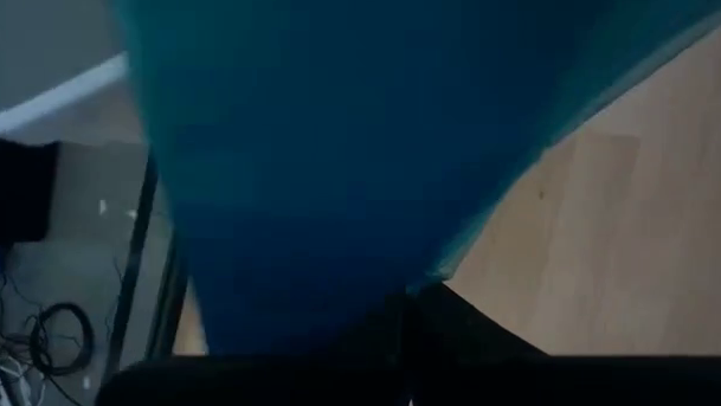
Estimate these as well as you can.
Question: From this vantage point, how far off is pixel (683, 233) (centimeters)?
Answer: 27.1 centimeters.

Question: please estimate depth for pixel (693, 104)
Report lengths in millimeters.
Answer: 276 millimeters.

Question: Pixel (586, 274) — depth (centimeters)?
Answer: 29.1 centimeters.

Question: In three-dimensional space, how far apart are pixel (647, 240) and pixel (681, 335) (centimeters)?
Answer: 7.0 centimeters.

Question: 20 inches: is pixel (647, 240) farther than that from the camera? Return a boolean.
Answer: False

